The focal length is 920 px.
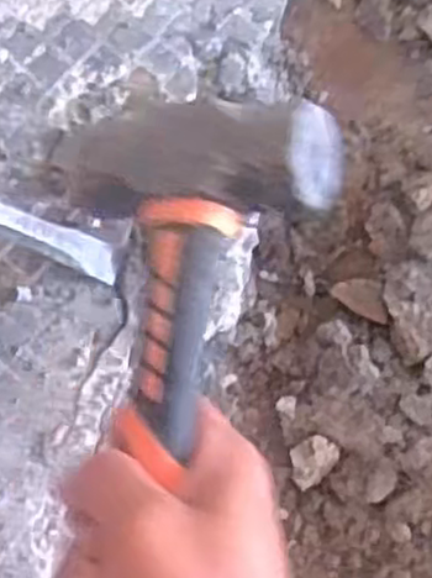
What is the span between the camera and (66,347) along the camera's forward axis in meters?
0.502

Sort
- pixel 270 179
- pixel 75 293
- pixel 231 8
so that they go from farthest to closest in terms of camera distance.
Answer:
pixel 231 8, pixel 75 293, pixel 270 179

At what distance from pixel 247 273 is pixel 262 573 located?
249 mm

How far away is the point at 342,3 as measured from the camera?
604mm

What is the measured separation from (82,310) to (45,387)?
0.047 m

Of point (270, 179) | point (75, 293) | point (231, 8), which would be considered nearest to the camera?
point (270, 179)

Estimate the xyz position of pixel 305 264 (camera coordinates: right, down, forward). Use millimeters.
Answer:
(54, -14, 569)

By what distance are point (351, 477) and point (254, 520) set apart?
0.211 m

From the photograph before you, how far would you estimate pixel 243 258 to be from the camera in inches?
20.80

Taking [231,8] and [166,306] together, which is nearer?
[166,306]

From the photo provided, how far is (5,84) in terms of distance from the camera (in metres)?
0.539

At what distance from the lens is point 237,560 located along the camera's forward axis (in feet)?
1.007

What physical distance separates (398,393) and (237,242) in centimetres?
12.8

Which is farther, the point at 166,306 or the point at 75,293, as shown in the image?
the point at 75,293

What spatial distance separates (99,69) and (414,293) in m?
0.223

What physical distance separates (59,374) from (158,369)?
0.552 feet

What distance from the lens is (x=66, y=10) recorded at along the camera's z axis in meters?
0.555

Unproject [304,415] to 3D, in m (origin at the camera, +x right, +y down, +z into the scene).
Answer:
(0.051, 0.074, 0.535)

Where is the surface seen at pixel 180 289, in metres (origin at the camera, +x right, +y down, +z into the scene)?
(-0.013, 0.001, 0.348)

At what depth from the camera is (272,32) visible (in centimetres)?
57.6

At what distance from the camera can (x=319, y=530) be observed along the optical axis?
52.0 cm

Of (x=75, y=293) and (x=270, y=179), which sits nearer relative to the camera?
(x=270, y=179)

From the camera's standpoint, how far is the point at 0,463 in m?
0.483
